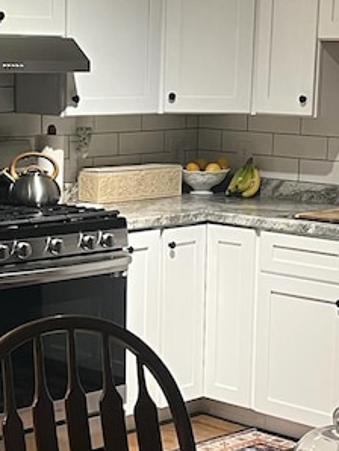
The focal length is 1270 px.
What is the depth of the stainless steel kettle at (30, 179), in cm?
489.1
